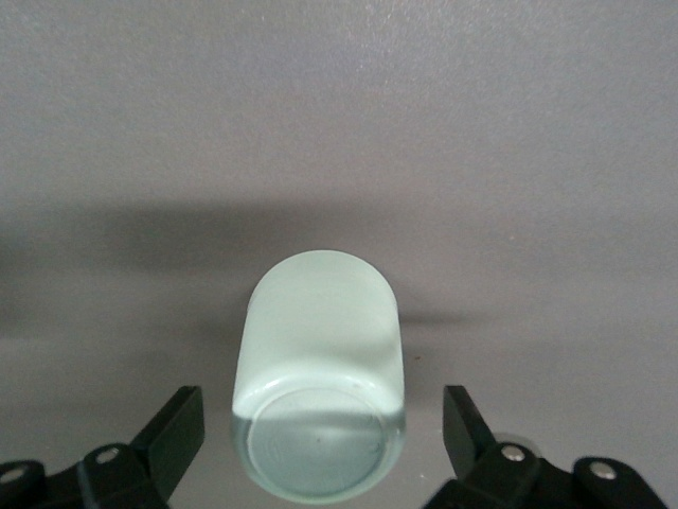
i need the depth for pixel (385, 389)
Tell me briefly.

In camera coordinates, pixel (385, 389) has a depth of 12.0 cm.

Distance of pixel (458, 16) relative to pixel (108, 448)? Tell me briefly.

The distance of pixel (108, 448) from pixel (458, 16) is about 19.4 cm.

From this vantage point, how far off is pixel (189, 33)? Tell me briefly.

The distance from the camera to pixel (189, 33) is 16.4 cm.

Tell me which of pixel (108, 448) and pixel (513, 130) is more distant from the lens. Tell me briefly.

Of pixel (108, 448) and pixel (513, 130), the more distant from the viewpoint is pixel (513, 130).

